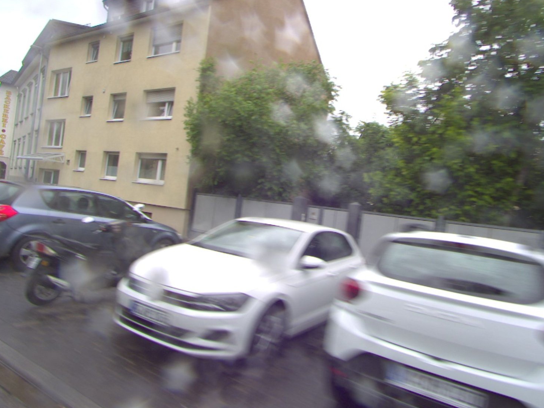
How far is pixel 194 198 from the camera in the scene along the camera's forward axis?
1470 cm

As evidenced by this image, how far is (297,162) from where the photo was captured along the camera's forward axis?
1246cm

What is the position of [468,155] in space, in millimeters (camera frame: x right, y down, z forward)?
(5129, -1210, 9253)

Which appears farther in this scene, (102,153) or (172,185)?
(102,153)

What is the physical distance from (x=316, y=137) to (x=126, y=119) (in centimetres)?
928

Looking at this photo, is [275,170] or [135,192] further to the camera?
[135,192]

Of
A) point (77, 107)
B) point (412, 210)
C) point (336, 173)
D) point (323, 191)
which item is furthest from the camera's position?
point (77, 107)

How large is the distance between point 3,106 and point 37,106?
3014cm

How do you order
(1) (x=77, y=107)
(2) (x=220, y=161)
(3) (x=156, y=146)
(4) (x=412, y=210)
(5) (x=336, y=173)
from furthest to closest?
(1) (x=77, y=107) > (3) (x=156, y=146) > (5) (x=336, y=173) > (2) (x=220, y=161) > (4) (x=412, y=210)

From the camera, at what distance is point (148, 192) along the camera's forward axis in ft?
52.0

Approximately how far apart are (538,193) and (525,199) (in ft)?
3.72

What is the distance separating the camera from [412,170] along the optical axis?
32.5 ft

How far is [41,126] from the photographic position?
72.3 ft

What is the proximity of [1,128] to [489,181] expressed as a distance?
181 ft

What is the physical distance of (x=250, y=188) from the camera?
13.1 m

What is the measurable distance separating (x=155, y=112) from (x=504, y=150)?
13.9 meters

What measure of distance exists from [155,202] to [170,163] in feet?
5.57

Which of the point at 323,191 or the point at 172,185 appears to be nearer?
the point at 323,191

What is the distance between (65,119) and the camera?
20344mm

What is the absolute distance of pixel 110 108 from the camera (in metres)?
18.2

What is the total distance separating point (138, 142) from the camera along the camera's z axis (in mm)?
16578

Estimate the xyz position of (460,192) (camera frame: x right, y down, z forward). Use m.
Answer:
(4.91, -0.29, 9.18)

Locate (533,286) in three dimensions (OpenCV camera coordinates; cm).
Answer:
(170, 52, 224)
